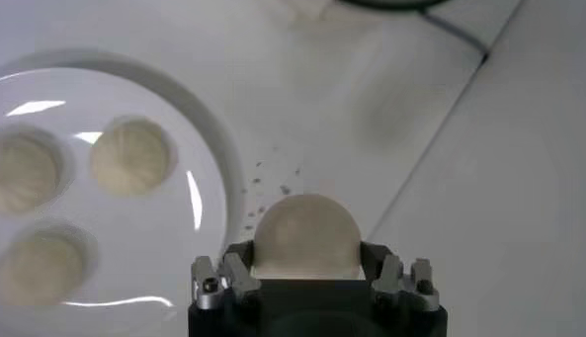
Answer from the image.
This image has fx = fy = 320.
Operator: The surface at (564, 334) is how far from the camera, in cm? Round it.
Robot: about 63 cm
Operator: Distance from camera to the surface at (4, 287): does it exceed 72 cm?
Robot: no
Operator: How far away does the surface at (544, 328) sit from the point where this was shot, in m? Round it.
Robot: about 0.61 m
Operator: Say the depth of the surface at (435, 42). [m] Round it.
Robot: about 0.46 m
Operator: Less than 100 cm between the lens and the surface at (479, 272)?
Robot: yes
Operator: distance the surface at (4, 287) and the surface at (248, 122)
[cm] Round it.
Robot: about 32 cm
